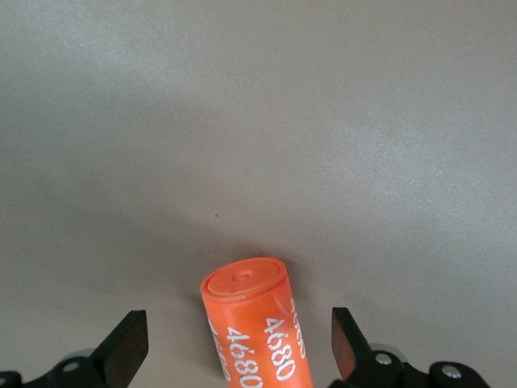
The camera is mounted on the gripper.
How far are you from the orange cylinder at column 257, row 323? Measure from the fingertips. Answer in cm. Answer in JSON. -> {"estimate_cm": 2}
